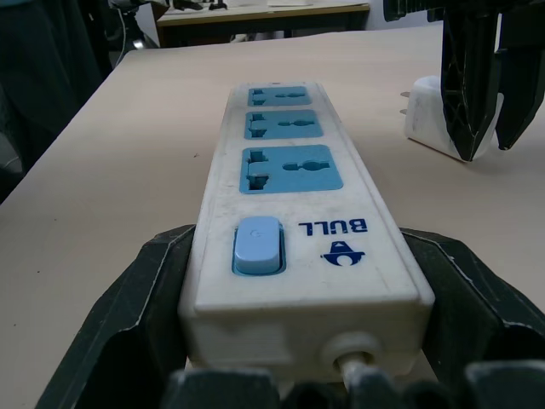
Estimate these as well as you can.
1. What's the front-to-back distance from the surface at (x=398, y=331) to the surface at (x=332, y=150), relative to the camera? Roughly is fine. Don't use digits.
two inches
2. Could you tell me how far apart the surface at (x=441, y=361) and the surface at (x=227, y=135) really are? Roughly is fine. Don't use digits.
four inches
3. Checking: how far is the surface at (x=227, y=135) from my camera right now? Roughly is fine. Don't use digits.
six inches
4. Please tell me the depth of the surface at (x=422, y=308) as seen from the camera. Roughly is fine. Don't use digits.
three inches
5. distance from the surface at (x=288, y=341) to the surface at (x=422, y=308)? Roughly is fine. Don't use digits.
one inch
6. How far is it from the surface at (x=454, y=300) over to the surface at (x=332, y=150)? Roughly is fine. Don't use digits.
three inches
